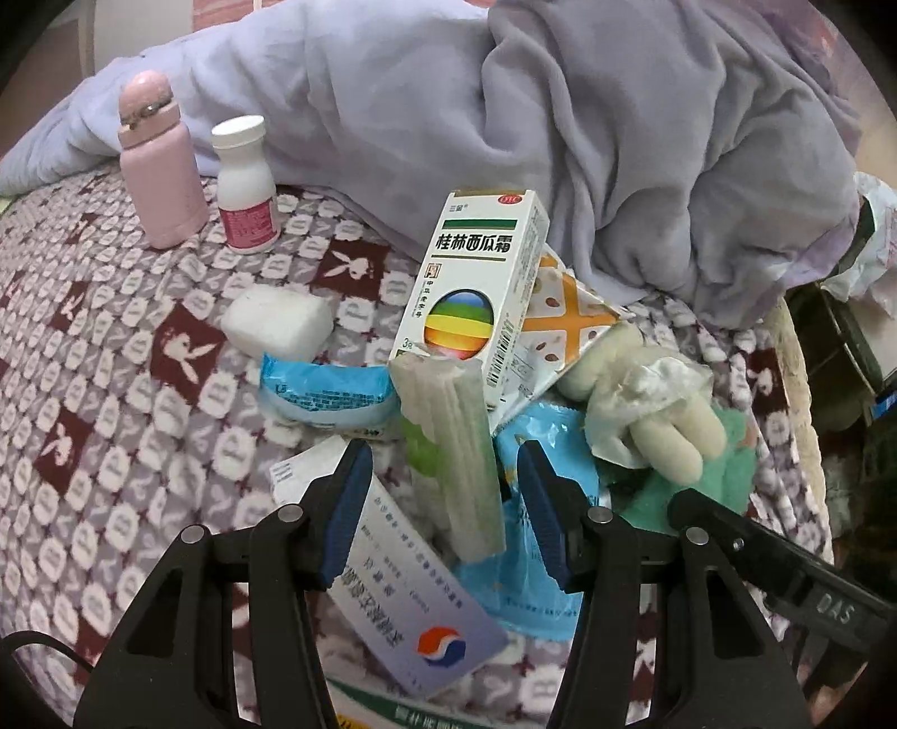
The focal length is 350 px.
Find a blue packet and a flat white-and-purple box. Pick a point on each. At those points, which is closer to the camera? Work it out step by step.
Blue packet: pixel (326, 393), depth ≈ 14.4 cm
Flat white-and-purple box: pixel (404, 612), depth ≈ 10.6 cm
Compare the depths: 10.6 < 14.4
Answer: flat white-and-purple box
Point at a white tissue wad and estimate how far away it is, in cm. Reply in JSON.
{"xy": [278, 323], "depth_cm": 16.8}
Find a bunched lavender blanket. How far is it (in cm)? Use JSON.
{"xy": [561, 141], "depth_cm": 16.2}
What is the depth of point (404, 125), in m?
0.165
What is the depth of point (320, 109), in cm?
19.2
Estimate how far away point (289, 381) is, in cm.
14.4
